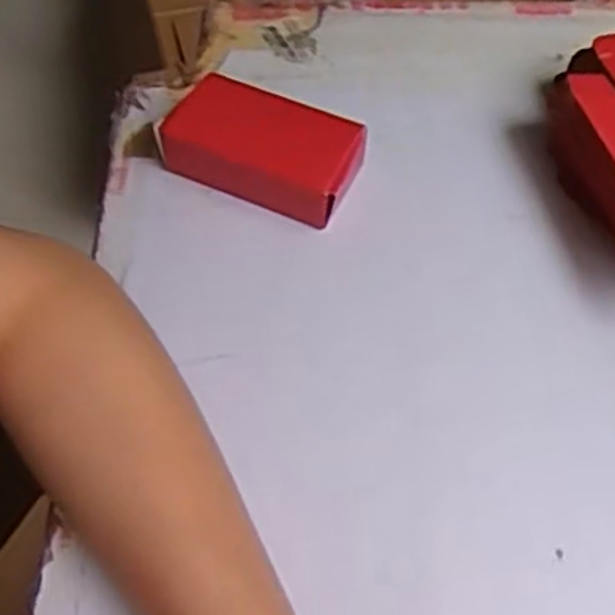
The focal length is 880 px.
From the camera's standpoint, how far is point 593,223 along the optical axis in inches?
17.95

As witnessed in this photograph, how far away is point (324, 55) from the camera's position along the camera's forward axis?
0.531m

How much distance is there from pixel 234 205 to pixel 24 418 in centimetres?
17.4

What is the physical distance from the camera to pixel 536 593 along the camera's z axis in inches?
13.91

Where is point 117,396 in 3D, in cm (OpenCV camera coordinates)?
(-7.0, 3.3, 33.2)

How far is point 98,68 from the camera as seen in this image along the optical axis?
5.444ft

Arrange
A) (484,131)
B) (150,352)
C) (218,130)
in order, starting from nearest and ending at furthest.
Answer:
(150,352)
(218,130)
(484,131)

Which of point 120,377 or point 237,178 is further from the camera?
point 237,178

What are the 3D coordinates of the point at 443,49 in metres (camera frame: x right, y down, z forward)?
(0.085, -0.160, 0.535)

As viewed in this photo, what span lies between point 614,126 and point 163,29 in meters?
1.173

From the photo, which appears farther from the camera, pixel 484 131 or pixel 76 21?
pixel 76 21

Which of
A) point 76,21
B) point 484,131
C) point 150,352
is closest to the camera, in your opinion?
point 150,352

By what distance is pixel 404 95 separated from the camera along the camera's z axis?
0.511 metres

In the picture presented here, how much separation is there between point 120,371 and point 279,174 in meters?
0.136

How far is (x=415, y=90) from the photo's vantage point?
51.4 centimetres

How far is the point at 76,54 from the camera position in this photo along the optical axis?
171.4 cm

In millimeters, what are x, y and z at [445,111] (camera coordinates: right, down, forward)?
(80, -114, 504)

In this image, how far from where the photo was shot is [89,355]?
338mm

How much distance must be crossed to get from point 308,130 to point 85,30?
53.11 inches

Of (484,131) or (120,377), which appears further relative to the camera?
(484,131)

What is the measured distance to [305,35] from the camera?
53.8cm

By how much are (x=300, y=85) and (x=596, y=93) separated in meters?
0.169

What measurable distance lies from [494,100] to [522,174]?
0.058 meters
